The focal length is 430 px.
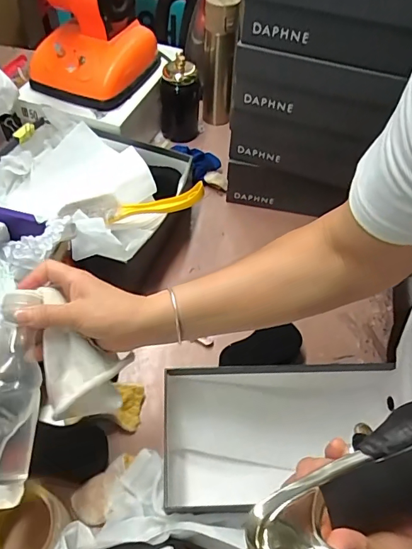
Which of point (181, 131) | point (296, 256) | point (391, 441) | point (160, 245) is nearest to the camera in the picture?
point (391, 441)

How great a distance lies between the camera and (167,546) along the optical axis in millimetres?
442

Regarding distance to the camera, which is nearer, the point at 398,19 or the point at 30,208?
the point at 398,19

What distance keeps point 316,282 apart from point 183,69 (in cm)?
59.9

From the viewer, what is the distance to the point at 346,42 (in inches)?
22.83

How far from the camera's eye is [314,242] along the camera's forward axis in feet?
1.37

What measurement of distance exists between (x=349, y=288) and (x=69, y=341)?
273 millimetres

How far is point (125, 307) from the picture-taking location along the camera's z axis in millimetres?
404

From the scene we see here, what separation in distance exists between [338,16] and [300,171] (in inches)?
8.74

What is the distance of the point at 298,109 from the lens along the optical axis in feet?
2.10

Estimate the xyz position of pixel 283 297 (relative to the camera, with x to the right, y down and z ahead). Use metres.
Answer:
(0.074, 0.023, 0.417)

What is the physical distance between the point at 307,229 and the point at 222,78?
0.60 m

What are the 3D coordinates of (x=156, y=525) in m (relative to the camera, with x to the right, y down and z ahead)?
(-0.053, 0.268, 0.449)

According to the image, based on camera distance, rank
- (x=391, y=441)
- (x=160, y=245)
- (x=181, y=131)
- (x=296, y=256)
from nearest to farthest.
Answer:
(x=391, y=441) → (x=296, y=256) → (x=160, y=245) → (x=181, y=131)

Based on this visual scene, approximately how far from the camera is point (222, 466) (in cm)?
53.6

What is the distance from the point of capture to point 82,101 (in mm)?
773

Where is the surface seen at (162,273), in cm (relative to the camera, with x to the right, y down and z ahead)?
(-7.2, -0.1, 71.4)

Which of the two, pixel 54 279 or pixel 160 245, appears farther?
pixel 160 245

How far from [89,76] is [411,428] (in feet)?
2.45

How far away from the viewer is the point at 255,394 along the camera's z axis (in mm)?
571

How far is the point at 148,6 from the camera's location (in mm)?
1017

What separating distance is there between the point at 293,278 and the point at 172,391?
225 mm

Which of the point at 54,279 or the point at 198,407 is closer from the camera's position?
the point at 54,279
